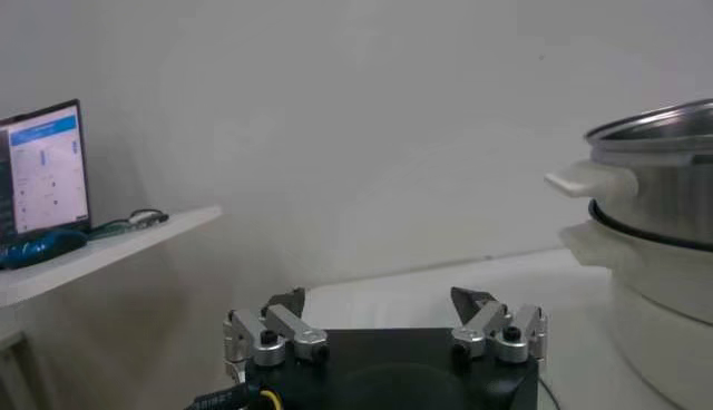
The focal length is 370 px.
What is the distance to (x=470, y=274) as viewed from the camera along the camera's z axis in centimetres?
62.2

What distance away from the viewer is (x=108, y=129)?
29.70 inches

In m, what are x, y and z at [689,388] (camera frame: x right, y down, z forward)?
(0.244, 0.133, 0.270)

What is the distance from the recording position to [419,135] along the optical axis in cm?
65.2

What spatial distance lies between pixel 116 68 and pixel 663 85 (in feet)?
3.208

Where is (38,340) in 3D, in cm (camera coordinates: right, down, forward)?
(-79.6, 32.6, 89.7)

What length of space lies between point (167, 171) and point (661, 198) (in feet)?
2.581

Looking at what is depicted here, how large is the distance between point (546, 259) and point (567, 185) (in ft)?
1.197

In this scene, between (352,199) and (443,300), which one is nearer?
(443,300)

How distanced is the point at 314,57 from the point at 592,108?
47.8 cm

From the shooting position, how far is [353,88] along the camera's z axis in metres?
0.654

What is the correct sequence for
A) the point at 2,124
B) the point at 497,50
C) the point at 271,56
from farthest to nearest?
the point at 2,124 → the point at 271,56 → the point at 497,50

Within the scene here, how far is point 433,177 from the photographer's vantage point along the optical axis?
0.663 m

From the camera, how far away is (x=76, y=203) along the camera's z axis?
662 millimetres

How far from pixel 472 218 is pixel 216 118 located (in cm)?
52.3

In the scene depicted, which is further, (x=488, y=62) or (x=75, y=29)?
(x=75, y=29)

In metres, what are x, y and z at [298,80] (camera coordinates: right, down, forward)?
(-0.114, -0.233, 0.668)

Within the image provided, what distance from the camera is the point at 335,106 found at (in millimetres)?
666

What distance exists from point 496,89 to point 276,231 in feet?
1.580

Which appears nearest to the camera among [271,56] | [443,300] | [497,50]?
[443,300]

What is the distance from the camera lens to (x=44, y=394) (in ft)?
3.037

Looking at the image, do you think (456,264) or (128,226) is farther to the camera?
(456,264)

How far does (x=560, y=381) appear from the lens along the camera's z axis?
0.348 meters
